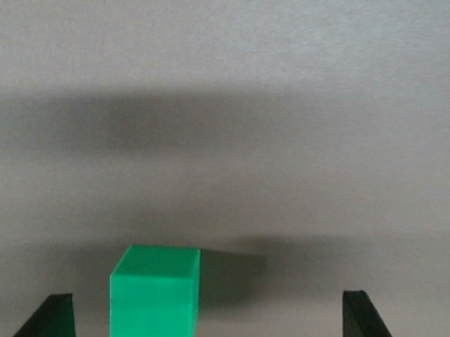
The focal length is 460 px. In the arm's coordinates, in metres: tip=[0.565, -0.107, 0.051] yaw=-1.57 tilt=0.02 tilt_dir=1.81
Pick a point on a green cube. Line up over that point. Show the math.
Green cube: pixel (156, 279)
Where the gripper would land: (218, 244)
Error right in the picture ≈ -0.024 m
Error up in the picture ≈ -0.004 m
Picture right, in the arm's axes = (cos(yaw), sin(yaw)) = (cos(-1.57), sin(-1.57)) = (0.001, -1.000)
Picture up, in the arm's axes = (-sin(yaw), cos(yaw)) = (1.000, 0.001)
Move = error right × picture right + error up × picture up = -0.024 × (0.001, -1.000) + (-0.004) × (1.000, 0.001) = (-0.004, 0.024) m
Target = tip + move = (0.565, -0.107) + (-0.004, 0.024) = (0.561, -0.083) m
Distance to move = √((-0.004)² + 0.024²) = 0.024 m
Lined up before the move (within 0.02 m)? 0.024 ≥ 0.02, so no
